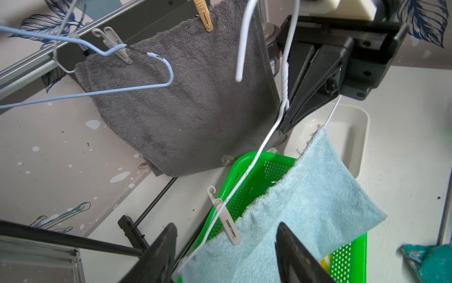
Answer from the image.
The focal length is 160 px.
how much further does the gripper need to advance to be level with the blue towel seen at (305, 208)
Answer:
That'd be 117 mm.
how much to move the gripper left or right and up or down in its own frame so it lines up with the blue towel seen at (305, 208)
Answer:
It's 129 mm right and 120 mm down in the gripper's frame.
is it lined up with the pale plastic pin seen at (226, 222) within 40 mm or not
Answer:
No
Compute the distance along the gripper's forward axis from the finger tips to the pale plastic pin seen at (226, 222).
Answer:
Roughly 70 mm.
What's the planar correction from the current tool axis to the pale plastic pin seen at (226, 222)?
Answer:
Go 1 mm right and 88 mm down.
